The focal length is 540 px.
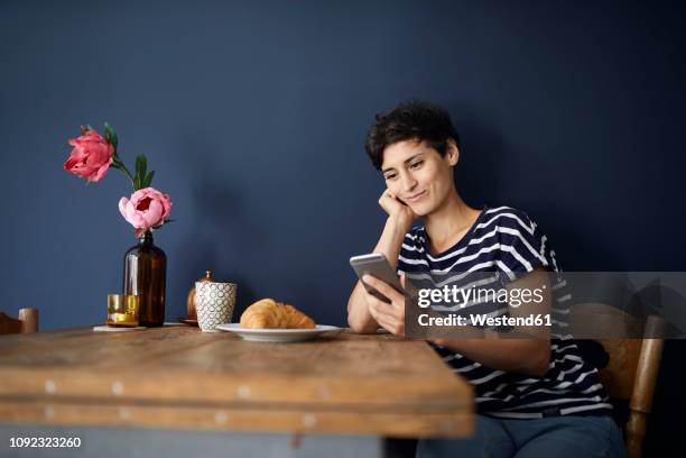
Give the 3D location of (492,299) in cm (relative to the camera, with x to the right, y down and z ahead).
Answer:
(34, 16, 124)

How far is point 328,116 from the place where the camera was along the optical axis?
1.79m

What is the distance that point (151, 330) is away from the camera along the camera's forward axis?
53.4 inches

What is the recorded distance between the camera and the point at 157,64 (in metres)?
1.85

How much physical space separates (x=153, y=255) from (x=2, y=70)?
97 cm

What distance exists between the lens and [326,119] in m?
1.79

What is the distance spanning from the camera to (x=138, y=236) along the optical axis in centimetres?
155

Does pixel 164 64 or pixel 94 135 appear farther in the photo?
pixel 164 64

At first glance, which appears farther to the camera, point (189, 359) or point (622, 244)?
point (622, 244)

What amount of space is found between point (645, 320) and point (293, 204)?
111 centimetres

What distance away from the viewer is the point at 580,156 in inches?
68.2

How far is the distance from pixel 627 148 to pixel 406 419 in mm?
1481

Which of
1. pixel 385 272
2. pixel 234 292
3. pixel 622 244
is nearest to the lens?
pixel 385 272

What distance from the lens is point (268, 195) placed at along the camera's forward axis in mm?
1782

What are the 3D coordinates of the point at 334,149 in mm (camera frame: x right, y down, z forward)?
(-28, -259, 1781)

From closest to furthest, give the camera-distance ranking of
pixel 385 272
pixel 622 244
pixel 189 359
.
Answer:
pixel 189 359, pixel 385 272, pixel 622 244

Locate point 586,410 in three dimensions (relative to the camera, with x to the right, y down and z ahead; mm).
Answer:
(523, 389, 1169)

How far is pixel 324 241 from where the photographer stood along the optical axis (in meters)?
1.75

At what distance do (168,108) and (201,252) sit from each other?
0.50 m

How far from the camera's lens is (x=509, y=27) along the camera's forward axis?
1.77m

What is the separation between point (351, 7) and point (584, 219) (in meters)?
1.02

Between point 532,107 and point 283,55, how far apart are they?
834 millimetres

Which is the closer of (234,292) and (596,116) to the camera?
(234,292)
